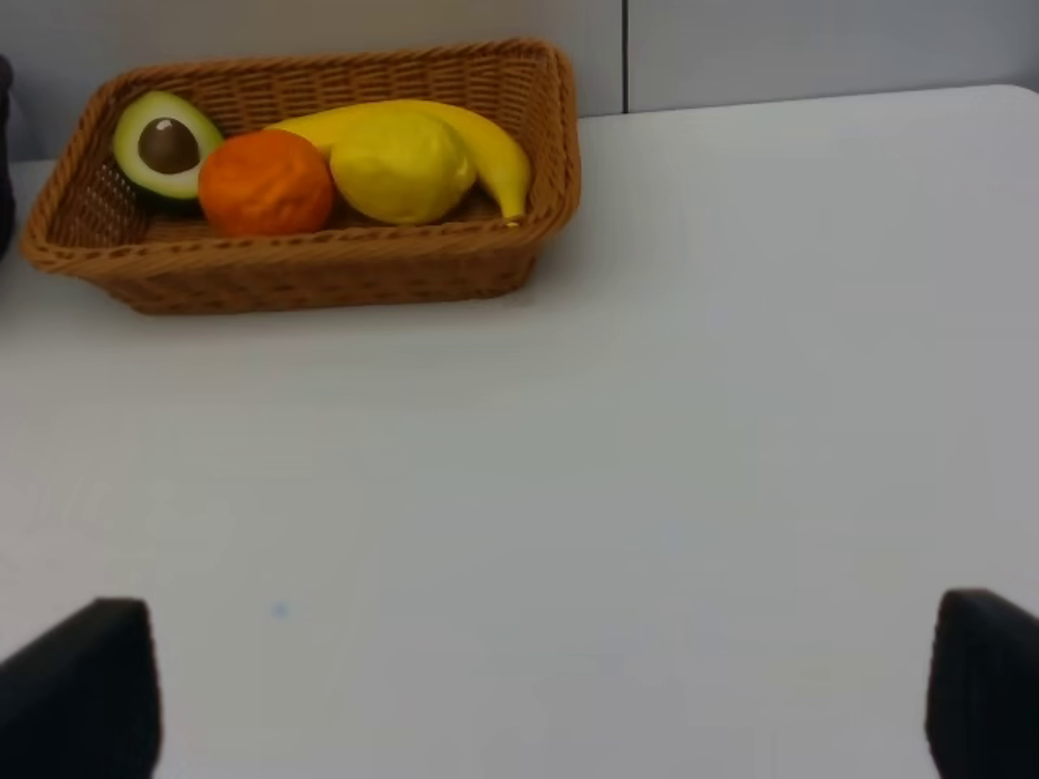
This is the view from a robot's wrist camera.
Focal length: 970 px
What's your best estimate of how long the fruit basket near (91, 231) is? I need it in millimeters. 296
